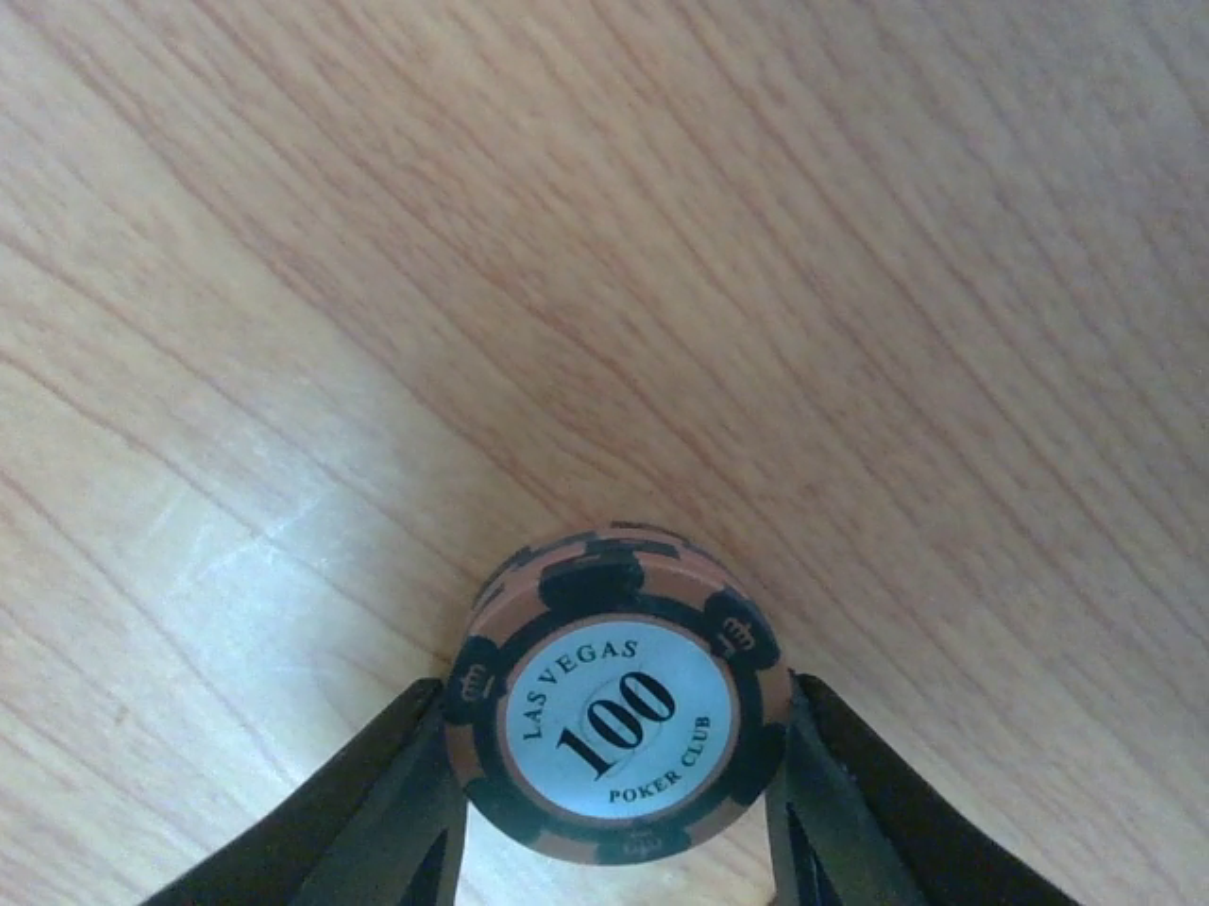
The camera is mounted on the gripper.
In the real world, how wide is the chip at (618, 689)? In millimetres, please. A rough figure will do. Approximately 34 mm.
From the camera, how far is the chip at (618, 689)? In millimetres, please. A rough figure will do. About 81 mm.
